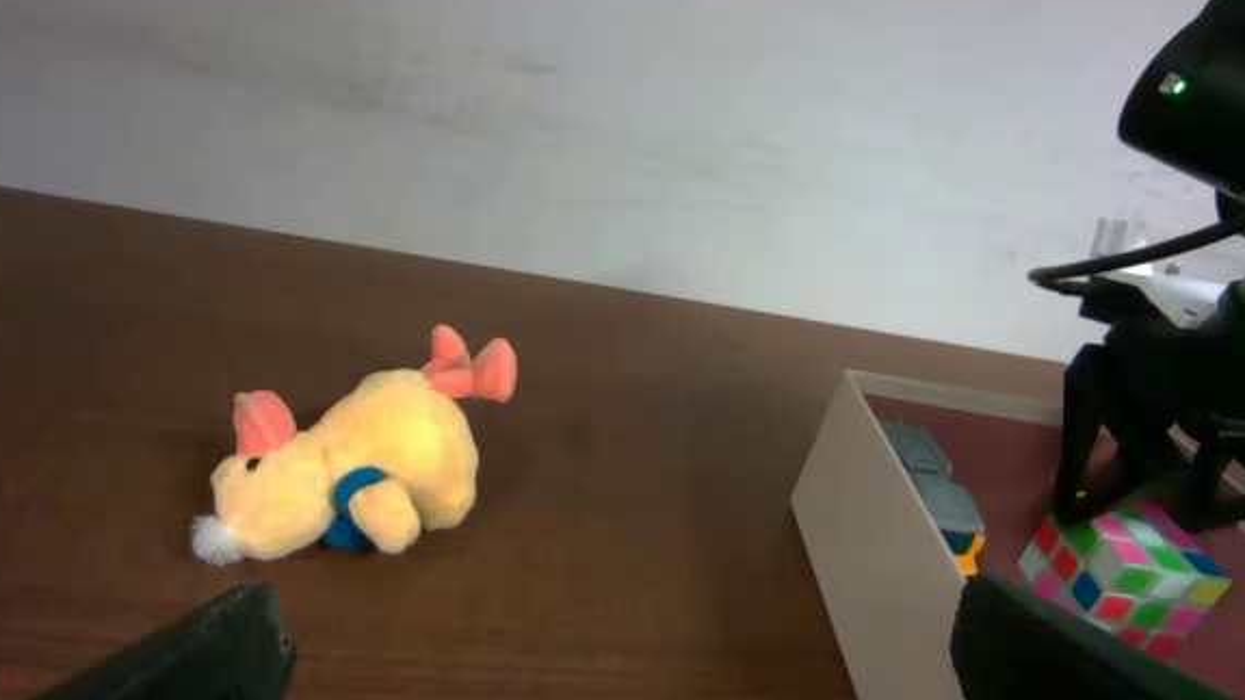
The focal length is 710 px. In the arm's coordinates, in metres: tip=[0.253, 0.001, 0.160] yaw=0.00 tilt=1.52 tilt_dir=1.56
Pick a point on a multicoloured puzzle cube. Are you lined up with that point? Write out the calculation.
Multicoloured puzzle cube: at (1124, 568)
Where the gripper would land if it went straight down: below the picture
Error right in the picture ≈ 0.258 m
Error up in the picture ≈ 0.169 m
Picture right, in the arm's axes = (cos(yaw), sin(yaw)) = (cos(0.00), sin(0.00)) = (1.000, 0.000)
Picture up, in the arm's axes = (-sin(yaw), cos(yaw)) = (0.000, 1.000)
Move = error right · picture right + error up · picture up = 0.258 · (1.000, 0.000) + 0.169 · (0.000, 1.000) = (0.258, 0.169) m
Goal = tip + move = (0.253, 0.001) + (0.258, 0.169) = (0.511, 0.170) m
Distance to move = √(0.258² + 0.169²) = 0.308 m
Lined up (within 0.02 m)? 0.308 ≥ 0.02, so no
